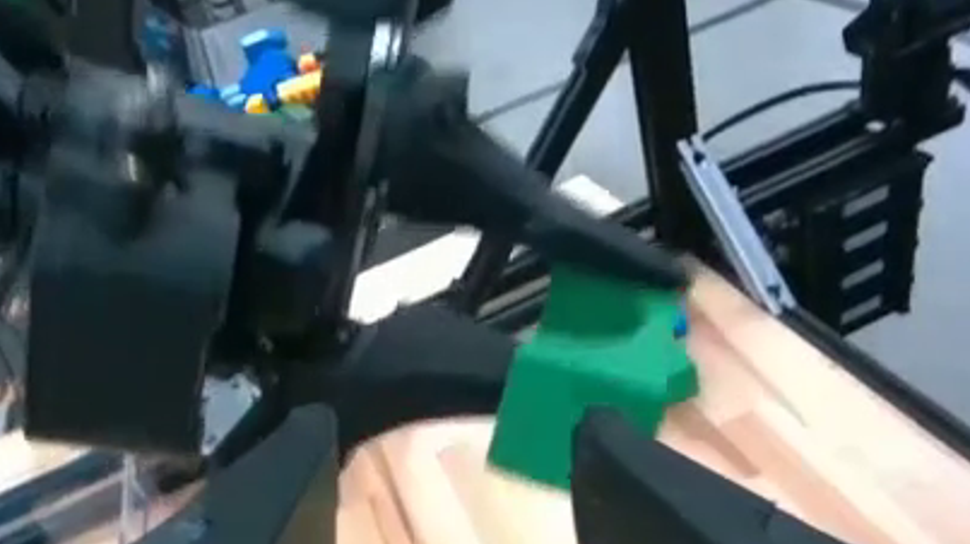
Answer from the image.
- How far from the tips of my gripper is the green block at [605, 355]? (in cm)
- 6.4 cm from the fingertips.
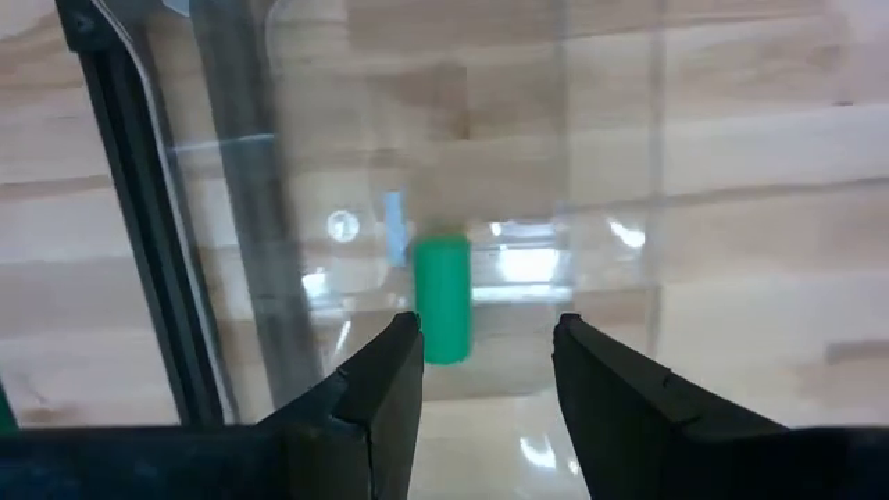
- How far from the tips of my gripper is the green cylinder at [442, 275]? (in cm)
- 10.4 cm from the fingertips.
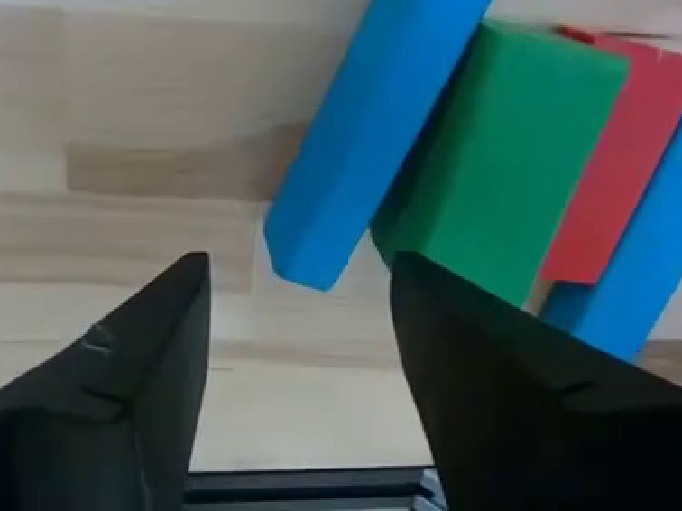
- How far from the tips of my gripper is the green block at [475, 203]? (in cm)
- 4.1 cm from the fingertips.
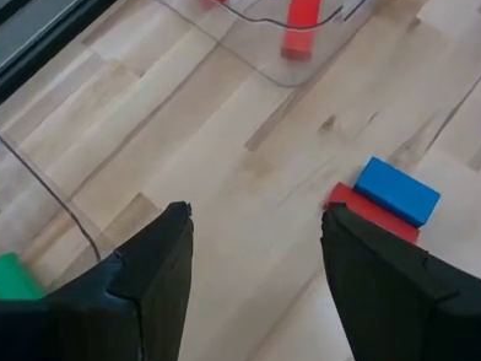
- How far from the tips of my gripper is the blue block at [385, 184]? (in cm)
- 24.2 cm from the fingertips.
